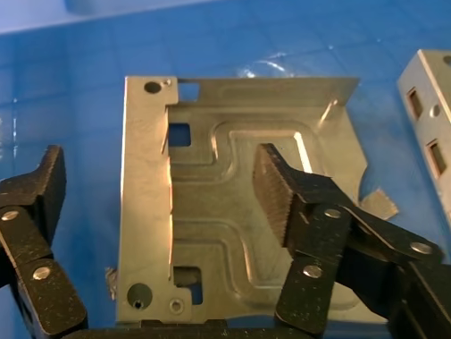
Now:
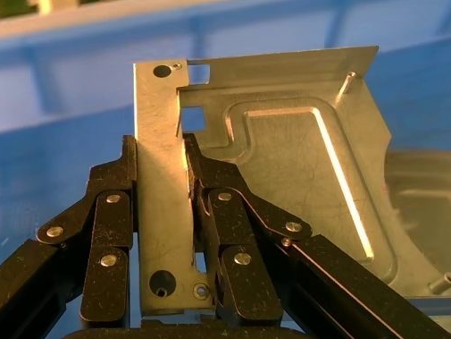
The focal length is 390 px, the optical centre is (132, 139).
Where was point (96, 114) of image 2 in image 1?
[126, 17]
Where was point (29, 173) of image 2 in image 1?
[46, 78]
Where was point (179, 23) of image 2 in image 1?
out of view
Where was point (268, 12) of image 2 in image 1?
out of view
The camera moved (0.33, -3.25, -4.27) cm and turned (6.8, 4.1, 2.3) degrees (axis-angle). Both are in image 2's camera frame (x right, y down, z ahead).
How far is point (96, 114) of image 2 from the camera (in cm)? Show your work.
Same point in image 1: (126, 17)
Lens distortion: small
Corrected for the turn = (126, 17) rotated by (-6.8, -4.1, -2.3) degrees = (95, 67)
Disparity in y = 67 - 114 = -47 px
Pixels from centre = 67 - 139 = -72 px
Depth = (focal length × move down - pixels from centre × move ahead) / disparity = (390 × (-3.25) - (-72) × (-4.27)) / (-47) = (-1267.5 - 307.44) / (-47) = -1574.94 / (-47) = 33.5 cm
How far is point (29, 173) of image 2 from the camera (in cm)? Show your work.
Same point in image 1: (46, 78)
Lens distortion: small
Corrected for the turn = (46, 78) rotated by (-6.8, -4.1, -2.3) degrees = (16, 128)
Disparity in y = 128 - 173 = -45 px
Pixels from centre = 128 - 139 = -11 px
Depth = (focal length × move down - pixels from centre × move ahead) / disparity = (390 × (-3.25) - (-11) × (-4.27)) / (-45) = (-1267.5 - 46.97) / (-45) = -1314.47 / (-45) = 29.2 cm
